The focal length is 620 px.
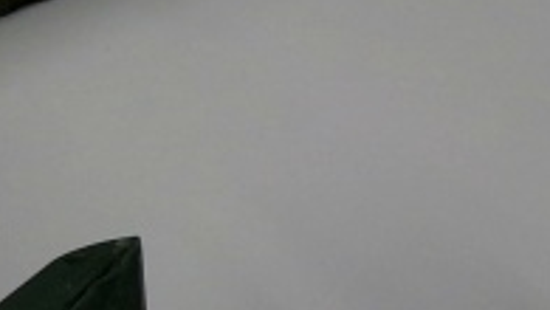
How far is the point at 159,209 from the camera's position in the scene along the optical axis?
24.4 centimetres

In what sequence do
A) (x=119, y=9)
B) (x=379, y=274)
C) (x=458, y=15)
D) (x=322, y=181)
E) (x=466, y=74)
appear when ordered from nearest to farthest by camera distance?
1. (x=379, y=274)
2. (x=322, y=181)
3. (x=466, y=74)
4. (x=458, y=15)
5. (x=119, y=9)

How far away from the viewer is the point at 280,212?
232 millimetres

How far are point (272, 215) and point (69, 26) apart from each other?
0.624 feet

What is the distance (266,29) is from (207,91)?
2.13 inches

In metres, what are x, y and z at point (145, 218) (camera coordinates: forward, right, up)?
(0.242, -0.049, -0.025)

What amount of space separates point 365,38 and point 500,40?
6.5 cm

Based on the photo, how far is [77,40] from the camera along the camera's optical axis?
34.4 cm

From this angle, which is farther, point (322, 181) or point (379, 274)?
point (322, 181)

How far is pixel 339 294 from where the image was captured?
0.658 feet

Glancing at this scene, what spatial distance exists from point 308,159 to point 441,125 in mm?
57

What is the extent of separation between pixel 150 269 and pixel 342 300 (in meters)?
0.07

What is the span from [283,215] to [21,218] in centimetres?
10.5

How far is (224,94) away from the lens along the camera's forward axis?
291 millimetres

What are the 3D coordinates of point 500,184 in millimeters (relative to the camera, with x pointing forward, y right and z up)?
(224, 85, -11)

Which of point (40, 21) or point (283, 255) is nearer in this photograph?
point (283, 255)

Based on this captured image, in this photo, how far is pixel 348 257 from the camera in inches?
8.31

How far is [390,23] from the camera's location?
1.027 feet

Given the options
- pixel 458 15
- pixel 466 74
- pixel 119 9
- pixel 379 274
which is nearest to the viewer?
pixel 379 274

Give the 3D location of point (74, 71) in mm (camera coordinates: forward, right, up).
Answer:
(322, -98, 40)

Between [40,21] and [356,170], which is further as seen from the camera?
[40,21]

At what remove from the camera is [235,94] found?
29.0 cm

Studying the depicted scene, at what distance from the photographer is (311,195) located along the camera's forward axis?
0.23 meters
